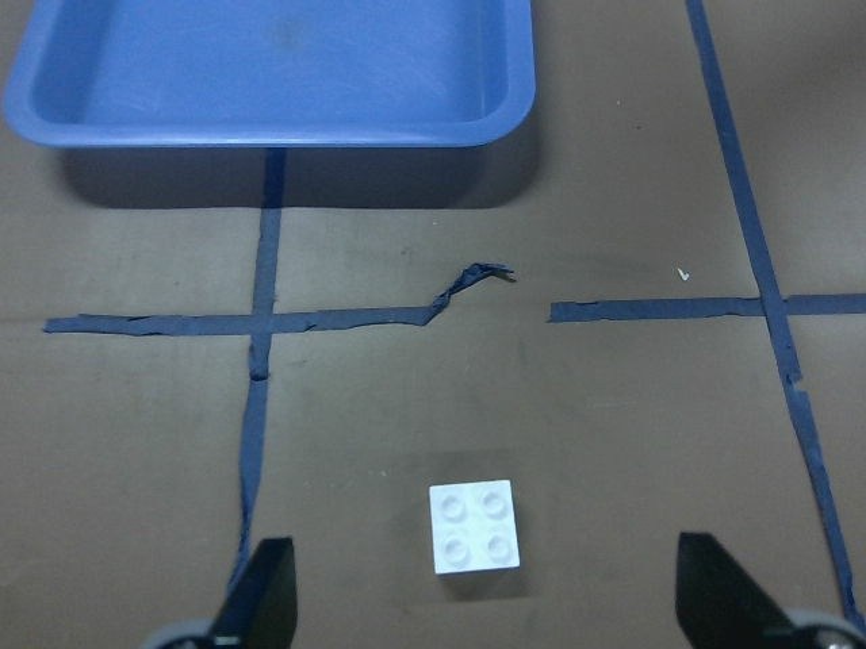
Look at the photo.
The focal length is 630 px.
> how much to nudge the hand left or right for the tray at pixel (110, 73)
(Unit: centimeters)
left: 19.1
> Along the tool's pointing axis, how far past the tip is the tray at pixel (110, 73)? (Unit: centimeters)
19.9
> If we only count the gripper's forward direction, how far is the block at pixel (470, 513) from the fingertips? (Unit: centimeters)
6.6
